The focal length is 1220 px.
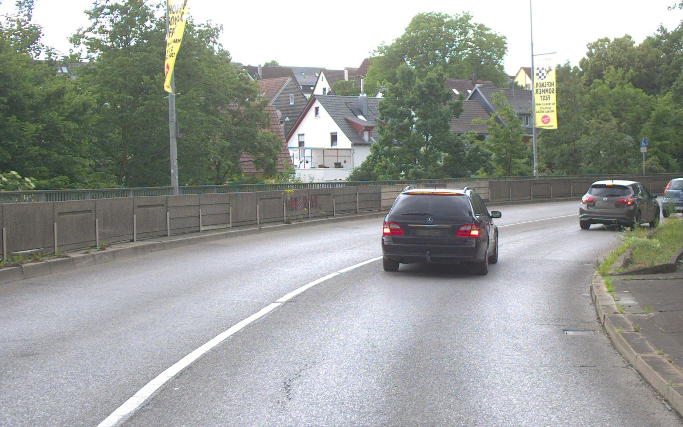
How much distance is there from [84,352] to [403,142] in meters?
53.3

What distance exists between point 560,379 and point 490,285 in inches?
349

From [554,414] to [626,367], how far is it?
239cm

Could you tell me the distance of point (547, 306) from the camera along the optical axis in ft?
51.8

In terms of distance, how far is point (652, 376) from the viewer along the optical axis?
9956 mm

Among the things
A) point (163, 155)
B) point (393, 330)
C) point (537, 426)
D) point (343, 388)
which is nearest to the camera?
point (537, 426)

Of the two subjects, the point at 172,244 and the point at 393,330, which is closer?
the point at 393,330

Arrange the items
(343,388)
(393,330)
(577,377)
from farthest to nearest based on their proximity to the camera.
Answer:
(393,330) → (577,377) → (343,388)

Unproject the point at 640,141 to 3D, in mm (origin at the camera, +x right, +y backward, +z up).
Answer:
(18958, -76610, 4203)

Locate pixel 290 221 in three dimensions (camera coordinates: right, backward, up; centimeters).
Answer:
(-138, -3437, -33)

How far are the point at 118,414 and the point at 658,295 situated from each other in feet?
30.4

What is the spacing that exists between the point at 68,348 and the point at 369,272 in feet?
33.4

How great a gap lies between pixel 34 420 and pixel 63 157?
25.5m

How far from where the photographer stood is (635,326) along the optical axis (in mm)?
12700

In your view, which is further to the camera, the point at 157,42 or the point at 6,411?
the point at 157,42

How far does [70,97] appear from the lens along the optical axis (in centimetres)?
3375

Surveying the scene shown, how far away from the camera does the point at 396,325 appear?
1357 centimetres

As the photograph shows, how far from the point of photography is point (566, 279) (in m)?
20.6

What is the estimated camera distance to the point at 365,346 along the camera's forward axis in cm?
1178

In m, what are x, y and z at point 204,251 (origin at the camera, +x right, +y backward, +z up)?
(-2.71, -24.50, -0.84)

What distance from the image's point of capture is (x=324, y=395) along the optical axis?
9.10 m

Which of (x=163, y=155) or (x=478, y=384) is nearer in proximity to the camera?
(x=478, y=384)

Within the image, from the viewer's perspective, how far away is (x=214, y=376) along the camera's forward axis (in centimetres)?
961
